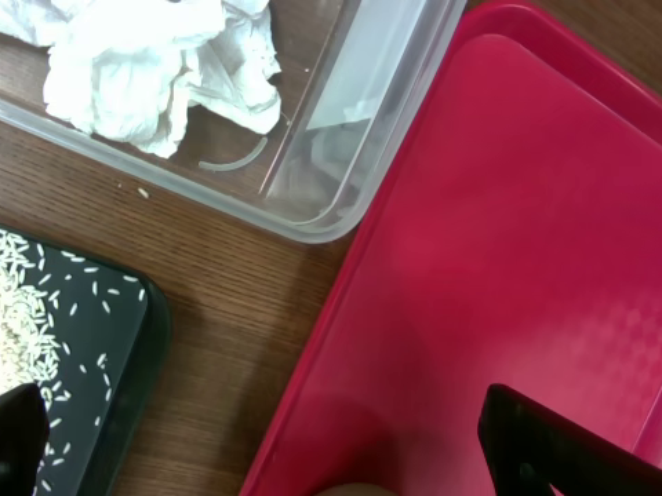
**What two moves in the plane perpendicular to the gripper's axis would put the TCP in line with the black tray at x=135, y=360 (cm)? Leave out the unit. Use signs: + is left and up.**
[6.7, -8.1]

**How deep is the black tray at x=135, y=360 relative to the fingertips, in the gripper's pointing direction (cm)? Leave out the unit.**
11.1

